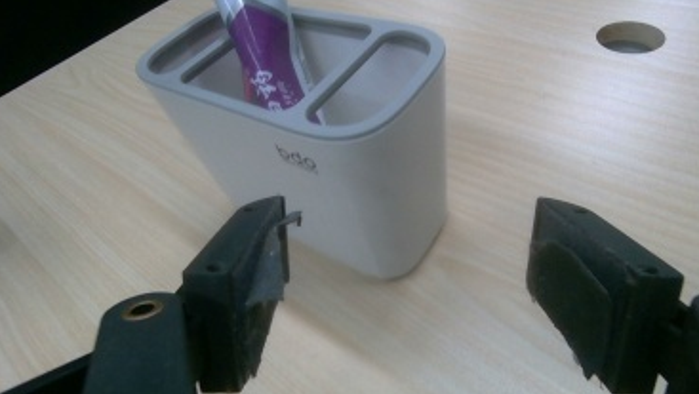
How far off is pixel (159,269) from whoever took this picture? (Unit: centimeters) 27 cm
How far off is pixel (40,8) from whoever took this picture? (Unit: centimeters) 61 cm
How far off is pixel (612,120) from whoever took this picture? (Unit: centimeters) 27 cm
